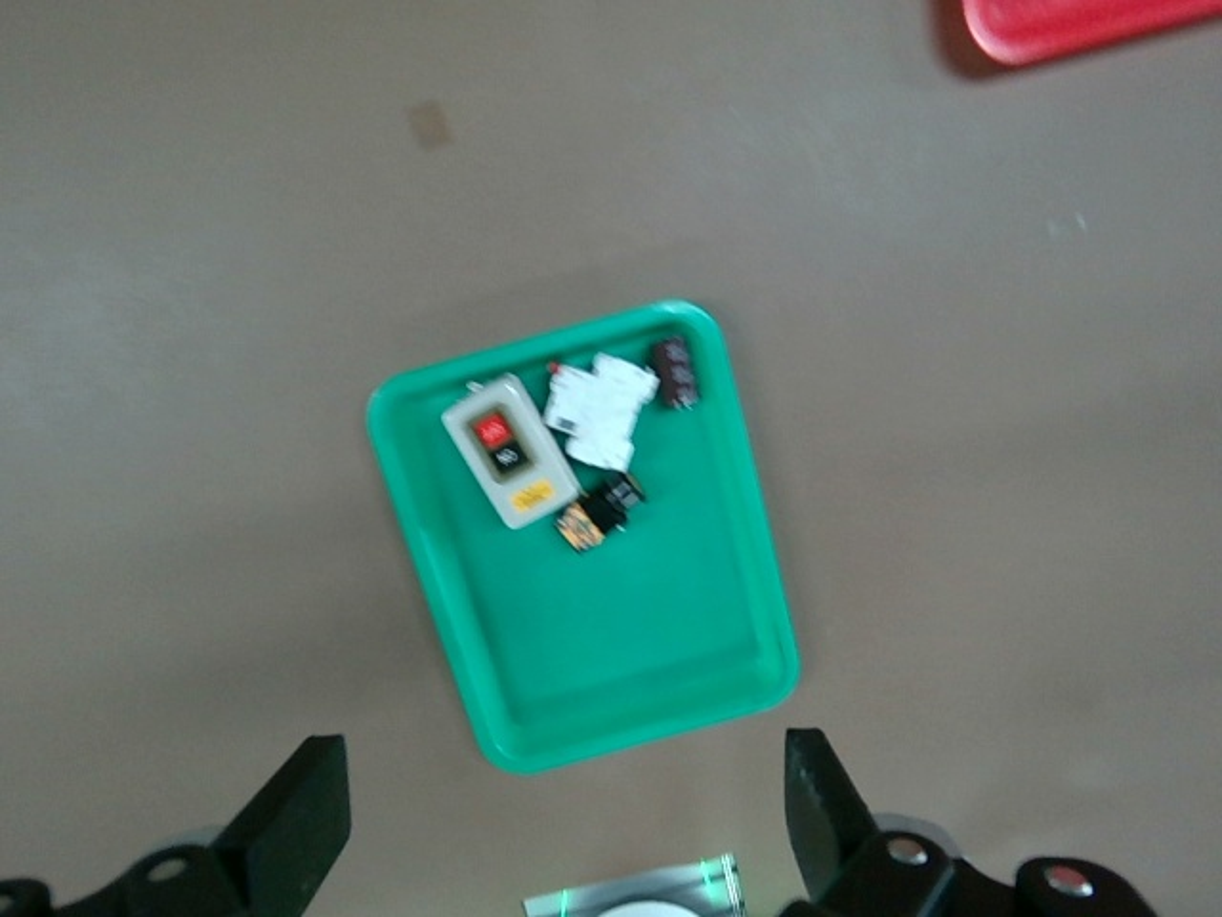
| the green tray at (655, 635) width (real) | 26.2 cm. |
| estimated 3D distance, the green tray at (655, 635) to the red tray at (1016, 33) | 51.4 cm. |
